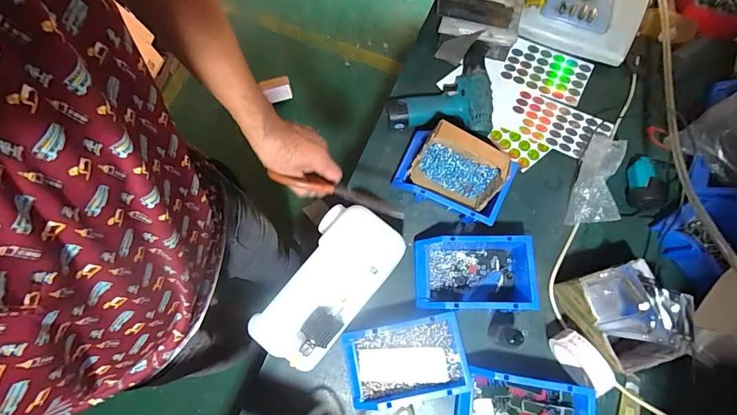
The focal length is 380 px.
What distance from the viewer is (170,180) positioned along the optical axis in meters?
0.331

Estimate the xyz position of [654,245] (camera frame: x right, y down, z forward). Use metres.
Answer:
(0.482, 0.065, 0.650)

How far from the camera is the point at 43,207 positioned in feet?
0.685

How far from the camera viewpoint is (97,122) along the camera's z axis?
0.742 ft

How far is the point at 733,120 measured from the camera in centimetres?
63.9

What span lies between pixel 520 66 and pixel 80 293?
0.800 metres

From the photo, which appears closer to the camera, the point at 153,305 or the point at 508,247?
the point at 153,305

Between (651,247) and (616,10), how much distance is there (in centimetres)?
45.2

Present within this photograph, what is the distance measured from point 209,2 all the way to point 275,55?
1.365m

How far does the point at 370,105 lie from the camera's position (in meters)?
1.525

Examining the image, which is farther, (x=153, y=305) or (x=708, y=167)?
(x=708, y=167)

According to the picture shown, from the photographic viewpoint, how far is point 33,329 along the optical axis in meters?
0.219

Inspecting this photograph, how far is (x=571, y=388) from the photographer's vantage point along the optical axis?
54.9 cm

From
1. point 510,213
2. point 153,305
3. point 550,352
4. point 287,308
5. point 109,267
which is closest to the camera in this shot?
point 109,267

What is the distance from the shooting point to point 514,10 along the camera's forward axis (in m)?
0.717

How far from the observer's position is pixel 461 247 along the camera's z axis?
26.64 inches

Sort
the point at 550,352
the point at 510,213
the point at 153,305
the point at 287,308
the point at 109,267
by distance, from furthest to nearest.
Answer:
the point at 510,213
the point at 550,352
the point at 287,308
the point at 153,305
the point at 109,267

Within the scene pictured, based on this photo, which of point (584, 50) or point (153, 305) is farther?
point (584, 50)

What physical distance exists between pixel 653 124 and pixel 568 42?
8.90 inches

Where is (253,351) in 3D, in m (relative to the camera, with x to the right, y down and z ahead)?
(-0.402, 0.505, 1.346)

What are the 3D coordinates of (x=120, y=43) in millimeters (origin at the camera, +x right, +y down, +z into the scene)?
(-162, -107, 251)

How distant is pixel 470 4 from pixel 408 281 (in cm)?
52.2

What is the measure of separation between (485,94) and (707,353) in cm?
52.8
